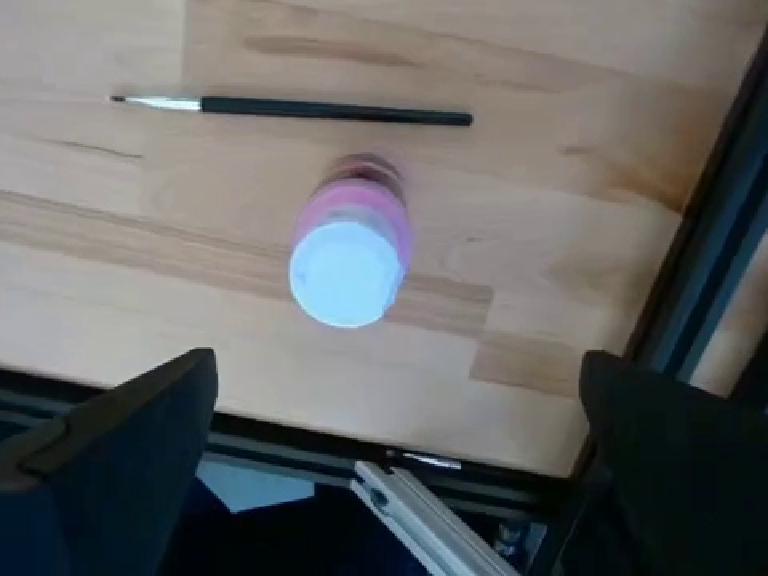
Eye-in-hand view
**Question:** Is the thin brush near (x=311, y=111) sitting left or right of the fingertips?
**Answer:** left

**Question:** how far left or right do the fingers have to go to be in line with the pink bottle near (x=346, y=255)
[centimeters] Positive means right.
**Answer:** -1.3

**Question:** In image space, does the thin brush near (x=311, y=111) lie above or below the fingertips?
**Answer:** above

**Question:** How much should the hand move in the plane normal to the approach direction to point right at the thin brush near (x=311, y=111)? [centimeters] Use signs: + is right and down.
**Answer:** [-2.8, -4.7]

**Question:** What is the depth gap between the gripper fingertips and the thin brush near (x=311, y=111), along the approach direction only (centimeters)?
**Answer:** 11.6

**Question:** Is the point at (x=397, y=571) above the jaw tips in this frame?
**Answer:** no

